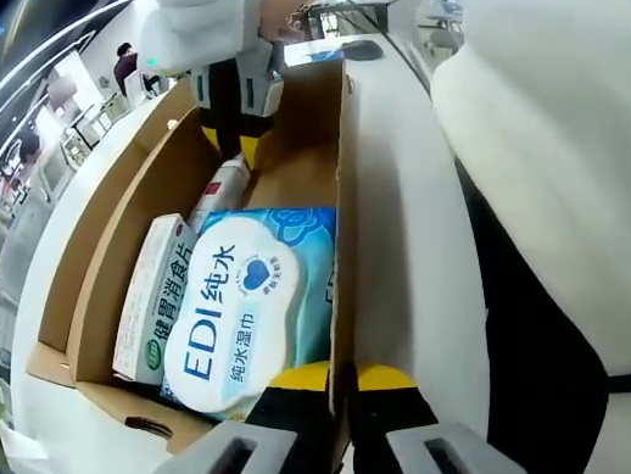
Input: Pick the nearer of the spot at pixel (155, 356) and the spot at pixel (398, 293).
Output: spot at pixel (155, 356)
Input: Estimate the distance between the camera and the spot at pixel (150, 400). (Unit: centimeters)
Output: 10.9
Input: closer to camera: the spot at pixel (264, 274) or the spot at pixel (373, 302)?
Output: spot at pixel (264, 274)
